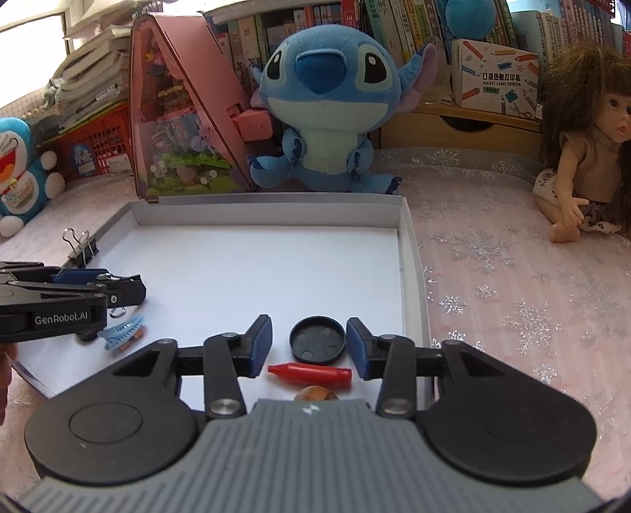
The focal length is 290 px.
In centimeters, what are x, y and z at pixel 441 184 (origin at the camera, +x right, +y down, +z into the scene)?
(15.2, -7.7, 31.4)

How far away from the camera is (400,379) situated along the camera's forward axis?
0.224 ft

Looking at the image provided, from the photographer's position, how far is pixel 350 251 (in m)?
0.238

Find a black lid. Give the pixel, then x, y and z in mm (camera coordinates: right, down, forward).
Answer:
(318, 344), at (4, 56, 170)

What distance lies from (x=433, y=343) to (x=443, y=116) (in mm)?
297

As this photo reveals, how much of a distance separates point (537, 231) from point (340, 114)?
0.769 ft

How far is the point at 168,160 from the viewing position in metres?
0.336

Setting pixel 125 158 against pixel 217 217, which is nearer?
pixel 217 217

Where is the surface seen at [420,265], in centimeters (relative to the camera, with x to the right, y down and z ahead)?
(6.9, 0.9, 17.8)

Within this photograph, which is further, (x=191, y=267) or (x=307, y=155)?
(x=307, y=155)

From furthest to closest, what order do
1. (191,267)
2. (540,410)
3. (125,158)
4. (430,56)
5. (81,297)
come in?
1. (125,158)
2. (430,56)
3. (191,267)
4. (81,297)
5. (540,410)

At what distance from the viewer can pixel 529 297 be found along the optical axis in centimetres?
18.1

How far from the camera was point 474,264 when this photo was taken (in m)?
0.217

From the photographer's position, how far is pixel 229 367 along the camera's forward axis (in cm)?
7.4

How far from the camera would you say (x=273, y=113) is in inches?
11.59

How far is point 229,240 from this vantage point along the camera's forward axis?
266mm

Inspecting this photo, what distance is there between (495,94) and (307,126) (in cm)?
26.1

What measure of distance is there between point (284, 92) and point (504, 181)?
286 mm
